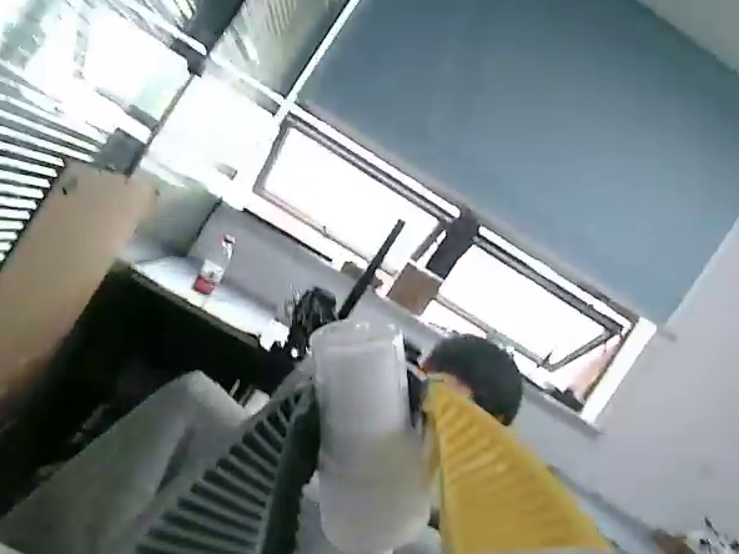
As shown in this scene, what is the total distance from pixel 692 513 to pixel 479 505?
7.819 ft

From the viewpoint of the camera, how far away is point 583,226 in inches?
65.95

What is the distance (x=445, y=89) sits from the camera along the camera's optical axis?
157.6 cm

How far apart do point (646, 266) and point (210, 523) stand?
184.4 centimetres

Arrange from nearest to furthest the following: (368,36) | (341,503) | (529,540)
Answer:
1. (529,540)
2. (341,503)
3. (368,36)

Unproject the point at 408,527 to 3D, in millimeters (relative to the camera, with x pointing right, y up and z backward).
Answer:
(8, -53, -122)

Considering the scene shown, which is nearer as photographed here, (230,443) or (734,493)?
(230,443)

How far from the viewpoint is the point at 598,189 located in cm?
165.5

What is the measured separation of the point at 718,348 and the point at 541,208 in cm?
83.3

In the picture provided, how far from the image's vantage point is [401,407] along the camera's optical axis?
4.80 inches

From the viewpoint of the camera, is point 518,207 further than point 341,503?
Yes

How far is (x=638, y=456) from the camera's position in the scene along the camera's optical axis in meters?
1.98

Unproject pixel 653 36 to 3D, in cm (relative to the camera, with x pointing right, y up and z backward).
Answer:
(79.6, 67.4, -159.4)

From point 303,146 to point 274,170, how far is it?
0.371ft

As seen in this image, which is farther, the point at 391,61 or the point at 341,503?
the point at 391,61

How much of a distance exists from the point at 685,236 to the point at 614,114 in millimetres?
430

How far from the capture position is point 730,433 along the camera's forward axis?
1.98 m

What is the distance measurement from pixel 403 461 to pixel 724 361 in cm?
216.9

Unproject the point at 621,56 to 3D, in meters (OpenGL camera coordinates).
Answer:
(0.705, 0.618, -1.596)

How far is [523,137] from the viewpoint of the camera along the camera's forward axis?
1.61 m

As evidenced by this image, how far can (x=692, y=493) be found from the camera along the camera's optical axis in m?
2.02

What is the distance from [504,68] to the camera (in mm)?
1577

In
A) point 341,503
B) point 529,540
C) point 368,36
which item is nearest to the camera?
point 529,540
